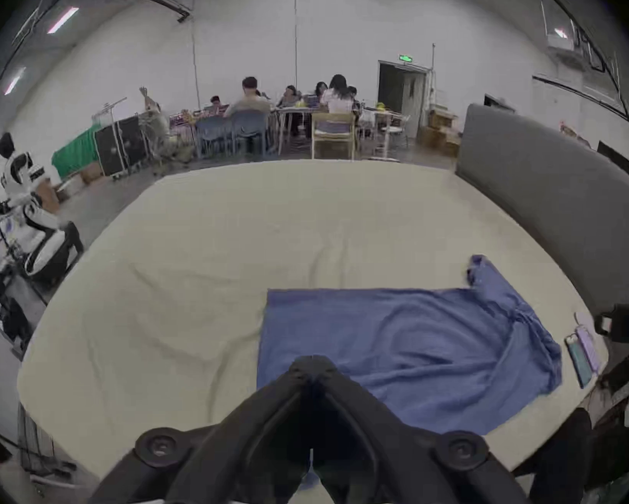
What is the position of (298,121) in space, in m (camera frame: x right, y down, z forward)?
(-0.312, -2.659, 3.979)

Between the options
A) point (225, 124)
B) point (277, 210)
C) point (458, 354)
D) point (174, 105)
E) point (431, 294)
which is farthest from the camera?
point (174, 105)

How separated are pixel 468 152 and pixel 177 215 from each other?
162.0cm

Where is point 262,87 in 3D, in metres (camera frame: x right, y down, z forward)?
(-1.277, -4.143, 4.421)

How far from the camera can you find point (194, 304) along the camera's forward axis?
42.0cm

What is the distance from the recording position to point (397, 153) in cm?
380.8

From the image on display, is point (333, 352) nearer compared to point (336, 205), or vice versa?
point (333, 352)

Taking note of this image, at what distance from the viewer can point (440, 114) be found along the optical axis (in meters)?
4.50

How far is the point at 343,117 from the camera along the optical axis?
235.1cm

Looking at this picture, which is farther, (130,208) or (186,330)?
(130,208)

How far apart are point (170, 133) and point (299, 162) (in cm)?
285.9

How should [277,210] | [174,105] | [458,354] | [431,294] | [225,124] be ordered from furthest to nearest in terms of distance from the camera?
1. [174,105]
2. [225,124]
3. [277,210]
4. [431,294]
5. [458,354]

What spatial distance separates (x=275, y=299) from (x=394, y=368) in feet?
0.87

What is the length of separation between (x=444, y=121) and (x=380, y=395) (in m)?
6.75

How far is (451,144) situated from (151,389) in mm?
6006

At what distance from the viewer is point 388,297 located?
44.0 centimetres

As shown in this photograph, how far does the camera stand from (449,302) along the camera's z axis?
0.42 meters

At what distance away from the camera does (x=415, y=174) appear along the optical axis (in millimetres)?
1105

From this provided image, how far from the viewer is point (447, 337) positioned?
1.138 ft

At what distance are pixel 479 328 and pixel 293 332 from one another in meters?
0.39

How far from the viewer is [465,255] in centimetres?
55.8

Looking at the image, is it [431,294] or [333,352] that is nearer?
[333,352]

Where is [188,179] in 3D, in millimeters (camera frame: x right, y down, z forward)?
(-727, -429, 1097)
